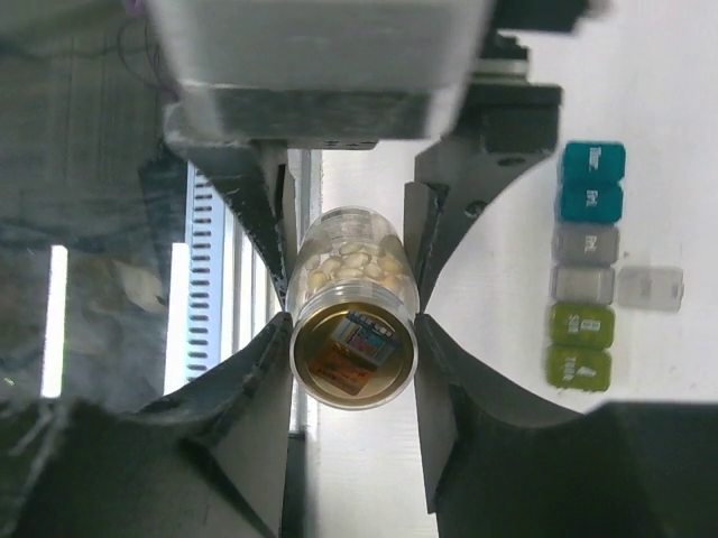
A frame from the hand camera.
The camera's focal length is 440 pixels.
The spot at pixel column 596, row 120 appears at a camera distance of 32.7 cm.
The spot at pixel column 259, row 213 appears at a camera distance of 14.5 cm.
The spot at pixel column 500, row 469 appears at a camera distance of 6.1 cm.
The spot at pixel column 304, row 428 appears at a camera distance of 35.8 cm.
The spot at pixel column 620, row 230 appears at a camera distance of 31.8 cm.
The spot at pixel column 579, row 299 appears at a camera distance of 30.2 cm.
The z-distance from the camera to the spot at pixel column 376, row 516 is 33.8 cm.
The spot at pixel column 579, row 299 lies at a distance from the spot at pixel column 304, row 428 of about 23.4 cm.
